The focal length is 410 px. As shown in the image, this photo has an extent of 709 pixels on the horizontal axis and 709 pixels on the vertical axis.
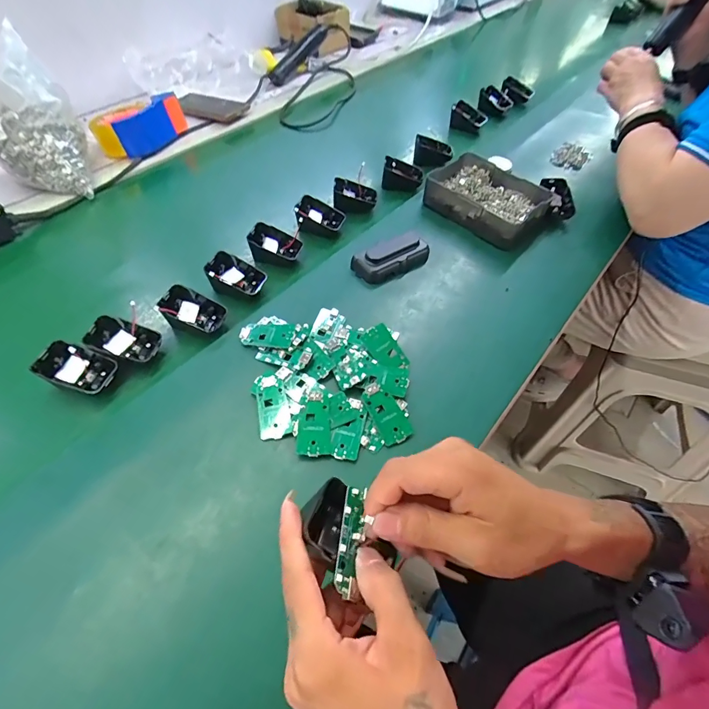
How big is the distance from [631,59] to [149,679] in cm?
100.6

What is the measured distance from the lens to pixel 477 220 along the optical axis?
0.585 m

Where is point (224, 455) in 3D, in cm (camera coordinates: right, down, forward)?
(-12.4, 9.7, 39.0)

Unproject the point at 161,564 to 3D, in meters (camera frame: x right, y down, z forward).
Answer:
(-0.158, 0.172, 0.334)

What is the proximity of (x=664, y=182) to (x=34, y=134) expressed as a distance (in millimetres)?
898

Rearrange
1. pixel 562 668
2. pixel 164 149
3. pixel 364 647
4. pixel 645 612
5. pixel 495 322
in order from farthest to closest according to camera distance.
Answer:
pixel 164 149 → pixel 495 322 → pixel 562 668 → pixel 645 612 → pixel 364 647

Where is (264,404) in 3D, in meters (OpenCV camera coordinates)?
(-0.091, 0.051, 0.411)

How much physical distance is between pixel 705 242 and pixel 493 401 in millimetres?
422

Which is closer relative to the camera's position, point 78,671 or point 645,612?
point 645,612

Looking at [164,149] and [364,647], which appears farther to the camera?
[164,149]

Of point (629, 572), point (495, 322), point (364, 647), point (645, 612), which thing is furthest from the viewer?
point (495, 322)

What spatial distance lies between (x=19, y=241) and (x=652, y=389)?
3.794ft

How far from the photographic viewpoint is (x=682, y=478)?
0.961 m

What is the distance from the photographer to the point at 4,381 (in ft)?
1.935

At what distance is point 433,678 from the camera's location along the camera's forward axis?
0.197 m

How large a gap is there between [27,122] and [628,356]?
3.656ft

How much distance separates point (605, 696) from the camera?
1.166 feet

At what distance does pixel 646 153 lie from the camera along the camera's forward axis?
0.557 meters

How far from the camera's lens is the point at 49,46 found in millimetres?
957

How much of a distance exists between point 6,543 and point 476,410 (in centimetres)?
49.2

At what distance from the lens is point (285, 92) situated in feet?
3.048

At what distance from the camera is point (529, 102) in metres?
0.874

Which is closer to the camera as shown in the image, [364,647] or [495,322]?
[364,647]
